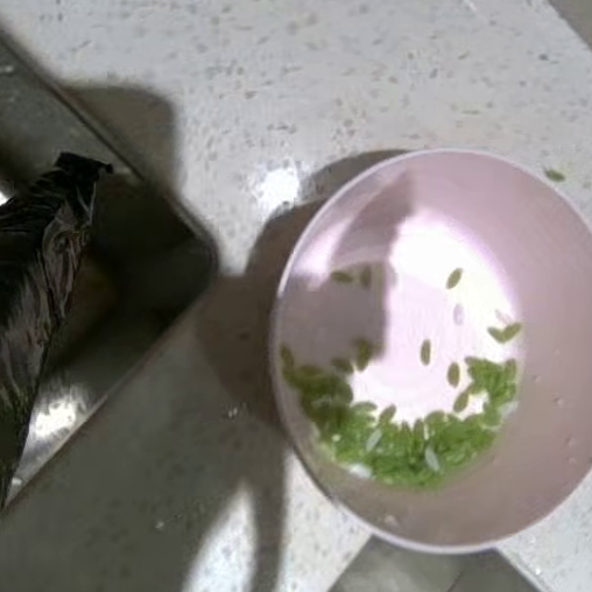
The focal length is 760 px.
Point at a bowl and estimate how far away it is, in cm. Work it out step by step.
Pixel: (448, 349)
Opposite edges: (339, 504), (558, 191)
Size in the image = √((558 - 339)² + (504 - 191)²) = 382 px
Physical size ≈ 12.3 cm
Depth = focal length × physical size / size in the image = 760 × 12.3 / 382 = 24.5 cm
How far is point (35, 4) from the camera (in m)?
0.228
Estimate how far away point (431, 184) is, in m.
0.259
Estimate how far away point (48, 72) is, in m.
0.228
